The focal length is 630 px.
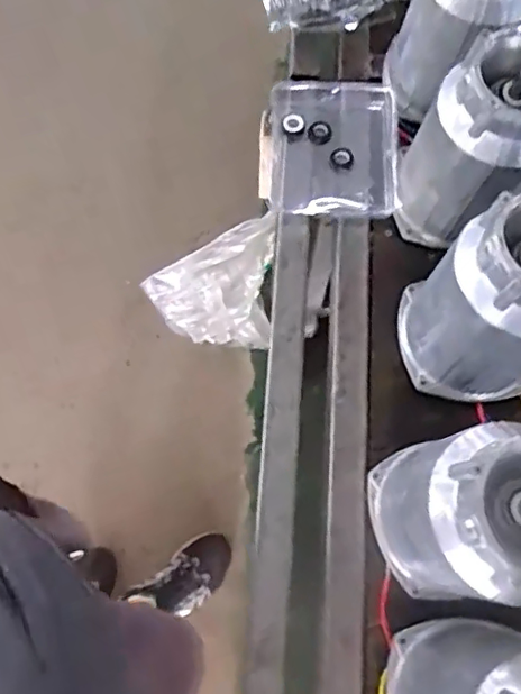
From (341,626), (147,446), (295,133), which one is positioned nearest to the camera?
(341,626)

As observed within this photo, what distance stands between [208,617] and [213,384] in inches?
19.82

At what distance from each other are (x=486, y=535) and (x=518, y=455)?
0.059 m

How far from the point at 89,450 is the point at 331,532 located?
0.995 m

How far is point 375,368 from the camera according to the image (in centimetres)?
66.0

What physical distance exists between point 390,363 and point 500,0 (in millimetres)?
361

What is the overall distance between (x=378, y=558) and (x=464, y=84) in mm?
432

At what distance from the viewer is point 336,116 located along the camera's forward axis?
2.459ft

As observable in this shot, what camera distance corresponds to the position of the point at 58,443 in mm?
1499

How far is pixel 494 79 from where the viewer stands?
0.550 meters

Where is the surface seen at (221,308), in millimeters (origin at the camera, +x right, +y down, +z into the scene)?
(-85, -86, 1348)

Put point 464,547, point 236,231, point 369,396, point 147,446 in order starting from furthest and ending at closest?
point 147,446, point 236,231, point 369,396, point 464,547

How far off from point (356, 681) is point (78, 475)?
3.404ft

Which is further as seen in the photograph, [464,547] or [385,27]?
[385,27]

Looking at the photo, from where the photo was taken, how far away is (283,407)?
641 mm

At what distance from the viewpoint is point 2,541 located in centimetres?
44.3

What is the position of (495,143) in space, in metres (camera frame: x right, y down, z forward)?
(0.199, -0.174, 0.536)

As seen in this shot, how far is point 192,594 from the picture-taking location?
1302mm

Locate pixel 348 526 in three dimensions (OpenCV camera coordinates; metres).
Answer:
(0.081, 0.166, 0.613)

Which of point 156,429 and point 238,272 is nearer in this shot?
point 238,272

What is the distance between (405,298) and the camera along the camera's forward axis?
2.211 feet

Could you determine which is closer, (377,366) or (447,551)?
(447,551)

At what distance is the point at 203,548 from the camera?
4.372ft
